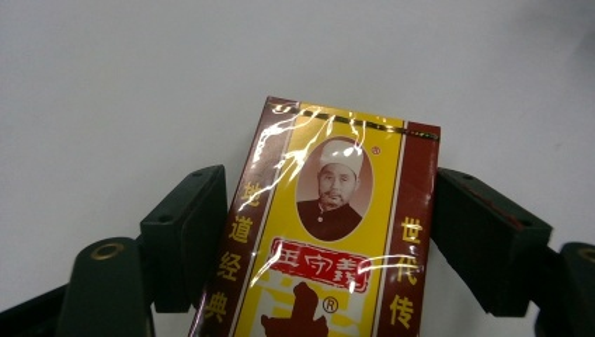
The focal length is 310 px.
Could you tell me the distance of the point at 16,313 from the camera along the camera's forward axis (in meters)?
0.055

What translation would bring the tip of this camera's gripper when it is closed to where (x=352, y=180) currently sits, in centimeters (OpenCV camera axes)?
(0.7, -0.4, -2.1)

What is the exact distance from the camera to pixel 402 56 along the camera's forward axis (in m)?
0.136

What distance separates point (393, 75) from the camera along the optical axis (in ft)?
0.434

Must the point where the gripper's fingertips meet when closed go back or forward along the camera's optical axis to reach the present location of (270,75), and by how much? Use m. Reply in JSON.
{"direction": "forward", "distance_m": 0.023}

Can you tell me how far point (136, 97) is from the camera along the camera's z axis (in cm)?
13.7

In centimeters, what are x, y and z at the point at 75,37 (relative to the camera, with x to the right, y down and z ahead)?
(-11.3, -6.7, 15.3)

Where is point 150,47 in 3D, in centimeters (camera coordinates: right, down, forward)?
(-7.1, -5.9, 14.7)

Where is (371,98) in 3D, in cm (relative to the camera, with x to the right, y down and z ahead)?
(3.1, -3.0, 12.9)

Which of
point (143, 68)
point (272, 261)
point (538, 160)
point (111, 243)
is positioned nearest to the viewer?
point (111, 243)

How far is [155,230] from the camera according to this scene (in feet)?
0.202

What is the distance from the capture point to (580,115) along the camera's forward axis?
0.120 metres

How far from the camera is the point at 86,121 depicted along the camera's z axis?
13.4 centimetres

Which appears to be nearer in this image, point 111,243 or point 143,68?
point 111,243

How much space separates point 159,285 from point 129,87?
10.8cm

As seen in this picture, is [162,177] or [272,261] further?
[162,177]

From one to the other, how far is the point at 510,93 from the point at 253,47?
114 mm

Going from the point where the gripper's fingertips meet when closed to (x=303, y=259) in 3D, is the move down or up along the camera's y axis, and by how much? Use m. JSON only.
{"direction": "down", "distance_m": 0.018}

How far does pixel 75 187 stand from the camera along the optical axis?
0.124 metres

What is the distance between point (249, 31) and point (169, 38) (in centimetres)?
4.0

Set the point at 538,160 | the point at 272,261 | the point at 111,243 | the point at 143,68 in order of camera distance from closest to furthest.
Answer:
the point at 111,243
the point at 272,261
the point at 538,160
the point at 143,68

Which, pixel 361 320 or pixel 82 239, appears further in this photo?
pixel 82 239

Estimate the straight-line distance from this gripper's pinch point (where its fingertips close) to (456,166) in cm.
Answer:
5.2

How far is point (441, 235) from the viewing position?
86mm

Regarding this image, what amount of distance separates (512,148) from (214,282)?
11.8cm

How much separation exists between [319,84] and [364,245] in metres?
0.076

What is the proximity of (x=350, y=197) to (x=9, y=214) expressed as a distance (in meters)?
0.135
